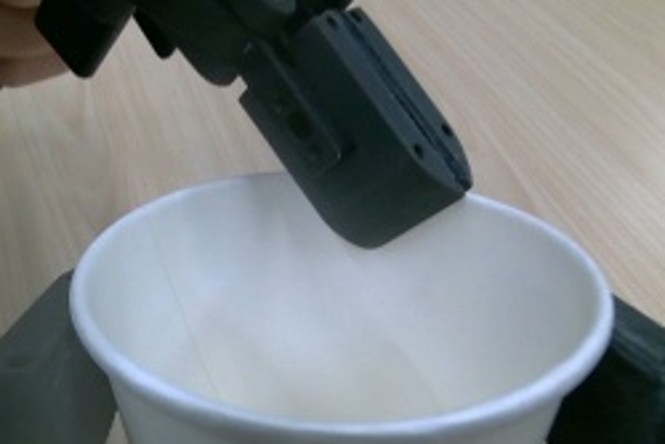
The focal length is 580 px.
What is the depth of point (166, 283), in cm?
9.2
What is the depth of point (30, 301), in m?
0.222
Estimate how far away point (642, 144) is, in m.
0.298
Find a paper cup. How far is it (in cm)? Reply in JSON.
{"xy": [341, 381], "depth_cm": 11.1}
